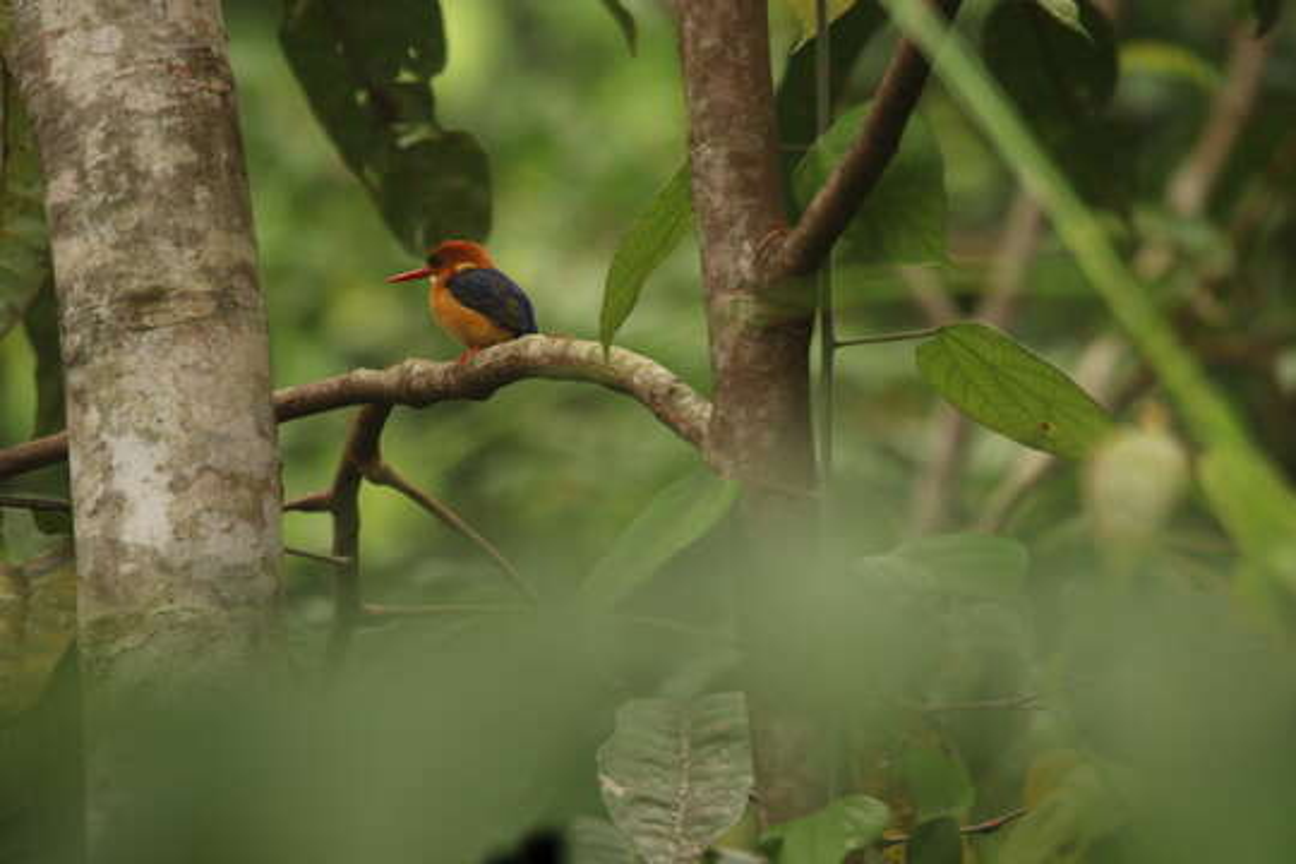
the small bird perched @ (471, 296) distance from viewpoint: 132.3 cm
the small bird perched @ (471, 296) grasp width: 4.7 cm
